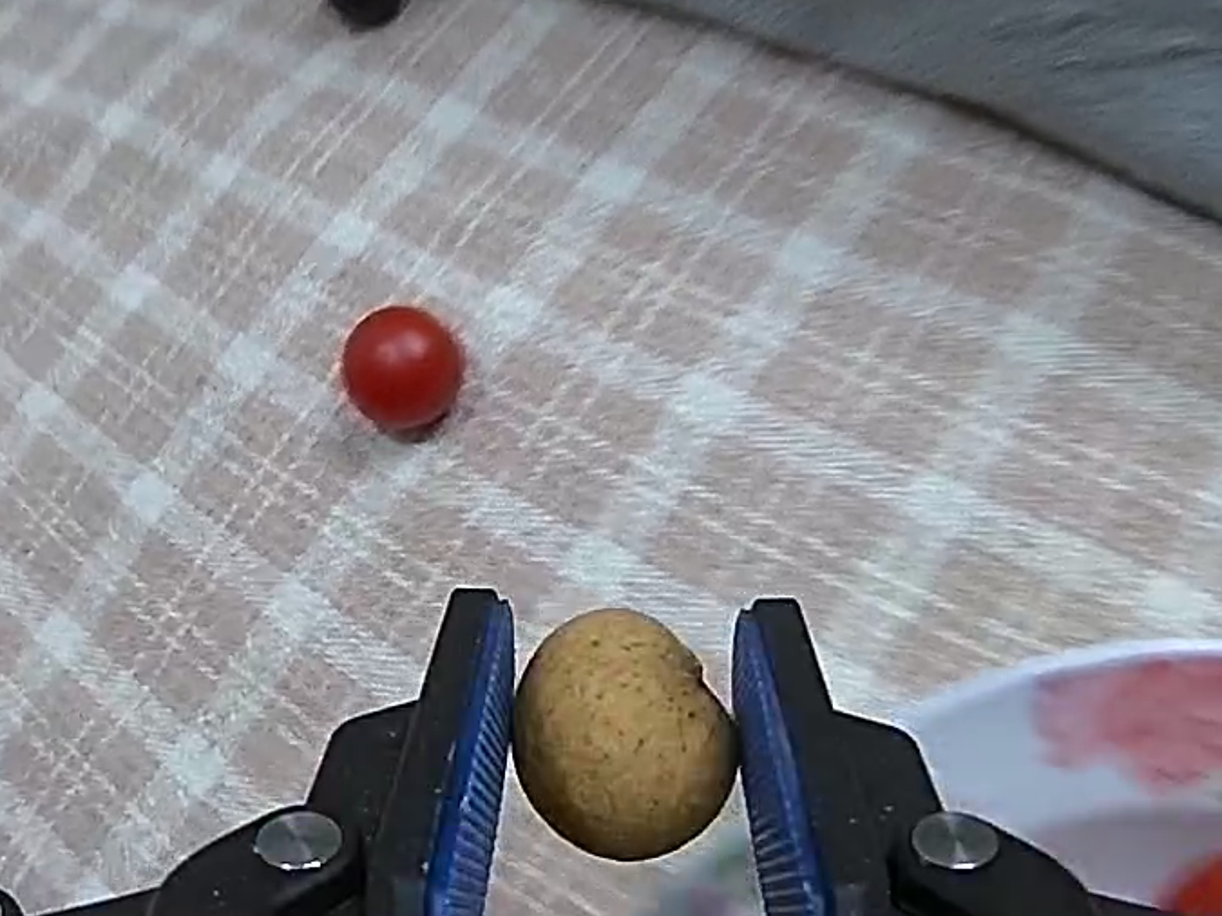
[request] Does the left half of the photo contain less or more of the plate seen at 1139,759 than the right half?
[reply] less
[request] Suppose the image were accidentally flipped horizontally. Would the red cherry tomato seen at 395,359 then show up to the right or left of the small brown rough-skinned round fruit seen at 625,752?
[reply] right
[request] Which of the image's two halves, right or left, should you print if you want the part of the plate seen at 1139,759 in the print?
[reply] right
